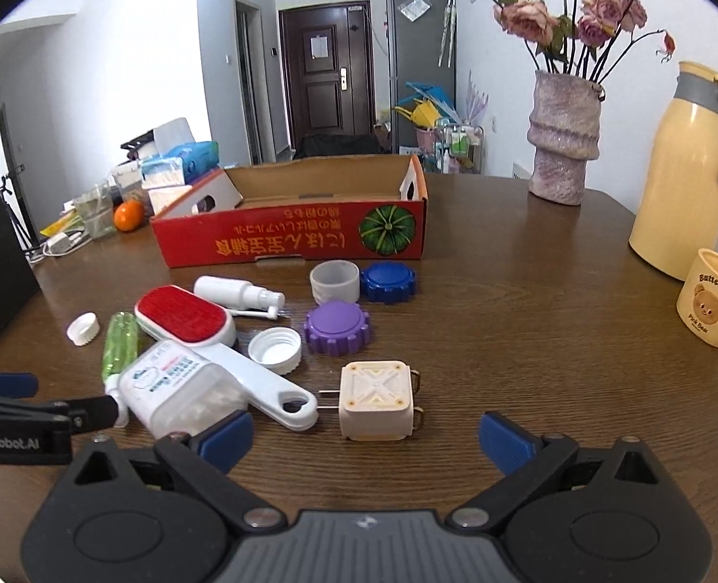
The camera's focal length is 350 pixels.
<question>Tell me if the spot at (244, 380) is nearer to the camera than 560 millimeters. Answer yes or no.</question>
<answer>Yes.</answer>
<question>Tell me if the spot at (528, 480) is nearer to the camera than 40 millimeters. Answer yes or no.</question>
<answer>No.</answer>
<question>Tell me if the spot at (172, 340) is nearer to the camera than 200 millimeters. Answer yes or no.</question>
<answer>No.</answer>
<question>Tell me if the spot at (490, 328) is nearer to the camera than 120 millimeters. Answer yes or no.</question>
<answer>No.</answer>
